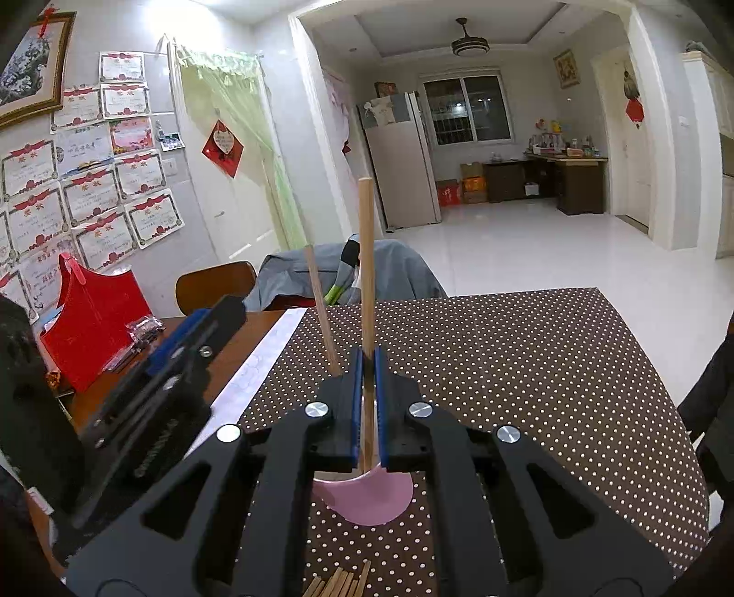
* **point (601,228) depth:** 2.20 m
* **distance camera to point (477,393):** 0.31 m
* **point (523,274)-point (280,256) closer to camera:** point (280,256)
